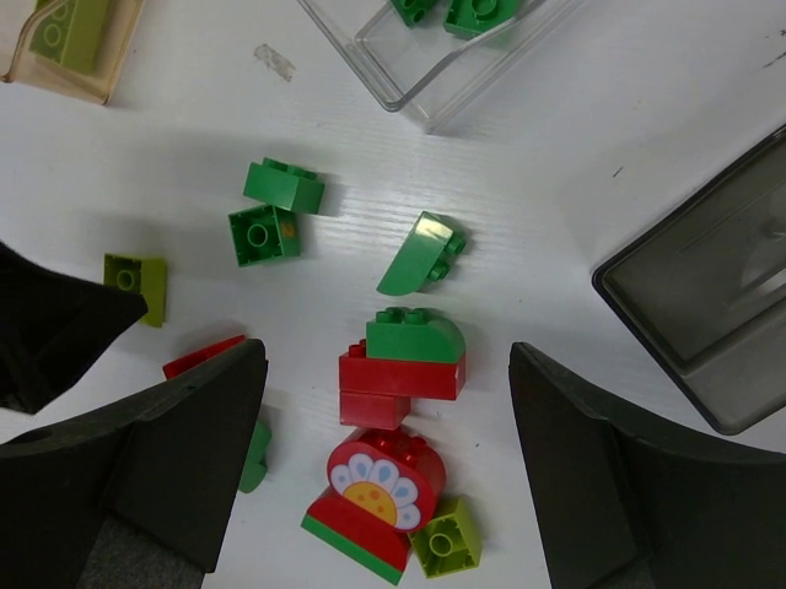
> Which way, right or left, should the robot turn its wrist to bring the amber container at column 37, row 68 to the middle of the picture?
left
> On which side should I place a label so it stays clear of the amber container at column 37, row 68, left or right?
right
